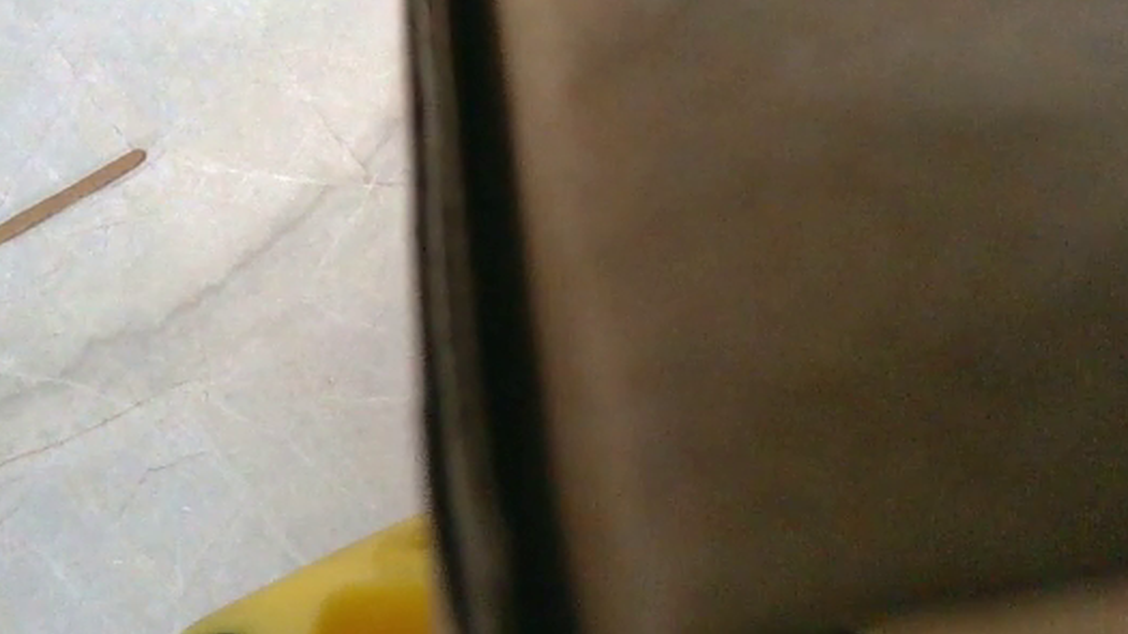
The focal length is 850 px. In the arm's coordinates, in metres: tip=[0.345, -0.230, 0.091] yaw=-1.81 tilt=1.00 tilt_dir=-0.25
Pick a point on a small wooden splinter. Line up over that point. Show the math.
Small wooden splinter: pixel (127, 162)
Spot straight below the gripper: (509, 616)
Gap right in the image ≈ -0.091 m
Gap up in the image ≈ 0.100 m
Image right, in the arm's axes = (cos(yaw), sin(yaw)) = (cos(-1.81), sin(-1.81)) = (-0.237, -0.972)
Image up, in the arm's axes = (-sin(yaw), cos(yaw)) = (0.972, -0.237)
Move = gap right × image right + gap up × image up = -0.091 × (-0.237, -0.972) + 0.100 × (0.972, -0.237) = (0.119, 0.065) m
Goal = tip + move = (0.345, -0.230) + (0.119, 0.065) = (0.464, -0.165) m
Length of the move = √(0.119² + 0.065²) = 0.136 m
Lined up already (within 0.02 m)? 0.136 ≥ 0.02, so no
